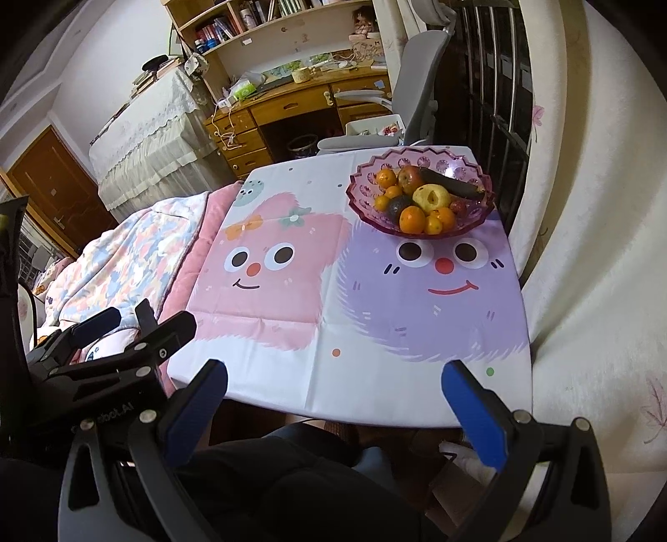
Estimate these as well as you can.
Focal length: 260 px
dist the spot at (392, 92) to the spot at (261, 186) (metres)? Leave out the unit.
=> 0.840
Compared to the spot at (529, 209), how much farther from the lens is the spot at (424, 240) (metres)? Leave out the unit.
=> 0.160
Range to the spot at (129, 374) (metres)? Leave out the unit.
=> 0.077
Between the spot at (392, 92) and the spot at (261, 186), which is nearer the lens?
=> spot at (261, 186)
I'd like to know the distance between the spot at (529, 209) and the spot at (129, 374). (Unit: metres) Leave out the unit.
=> 0.444
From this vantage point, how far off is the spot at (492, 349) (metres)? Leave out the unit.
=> 0.312
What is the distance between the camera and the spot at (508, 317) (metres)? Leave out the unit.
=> 0.325
